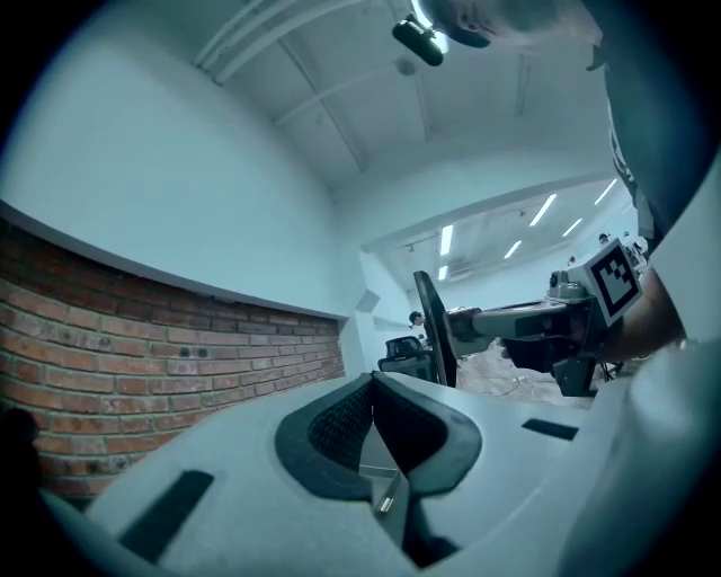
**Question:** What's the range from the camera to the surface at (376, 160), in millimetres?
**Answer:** 1915 mm.

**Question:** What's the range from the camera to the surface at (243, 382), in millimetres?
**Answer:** 593 mm.

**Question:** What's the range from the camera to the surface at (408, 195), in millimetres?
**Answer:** 1663 mm.

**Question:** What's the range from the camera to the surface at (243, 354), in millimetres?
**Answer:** 648 mm.

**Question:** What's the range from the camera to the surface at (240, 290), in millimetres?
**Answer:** 612 mm.

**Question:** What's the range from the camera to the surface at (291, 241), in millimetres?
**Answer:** 1031 mm.

